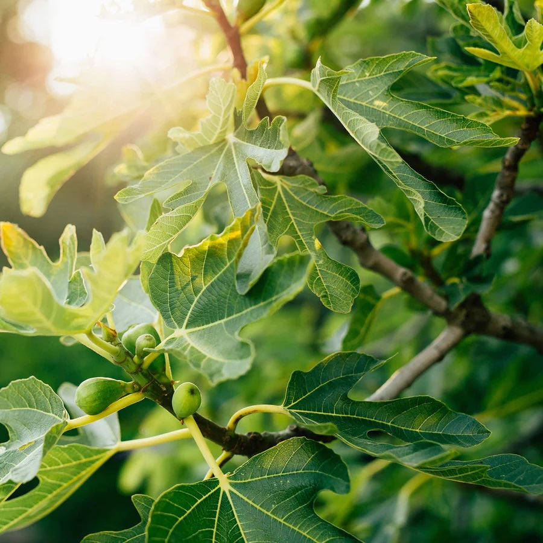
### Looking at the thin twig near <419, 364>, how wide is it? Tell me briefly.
Something like 0.012 m.

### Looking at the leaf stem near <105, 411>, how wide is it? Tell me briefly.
Something like 0.004 m.

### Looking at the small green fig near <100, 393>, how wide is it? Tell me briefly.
Something like 0.018 m.

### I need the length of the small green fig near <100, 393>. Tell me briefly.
0.034 m end to end.

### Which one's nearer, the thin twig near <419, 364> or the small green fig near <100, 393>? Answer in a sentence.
The small green fig is nearer.

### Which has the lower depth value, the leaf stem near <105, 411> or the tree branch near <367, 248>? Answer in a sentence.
The leaf stem is closer.

